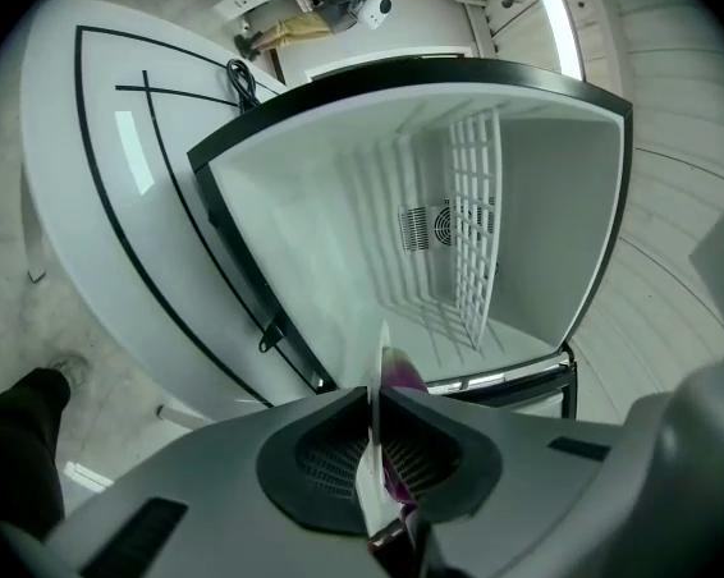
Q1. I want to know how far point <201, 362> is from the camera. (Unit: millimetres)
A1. The depth is 148mm.

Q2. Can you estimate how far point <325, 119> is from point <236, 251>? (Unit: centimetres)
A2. I'd say 15.2cm.

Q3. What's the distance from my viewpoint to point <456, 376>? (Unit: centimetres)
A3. Around 29.2cm.

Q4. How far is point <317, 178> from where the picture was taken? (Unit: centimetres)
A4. 30.7cm or so.

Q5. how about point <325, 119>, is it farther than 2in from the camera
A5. yes

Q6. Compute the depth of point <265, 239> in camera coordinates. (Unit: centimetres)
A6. Its depth is about 19.1cm.

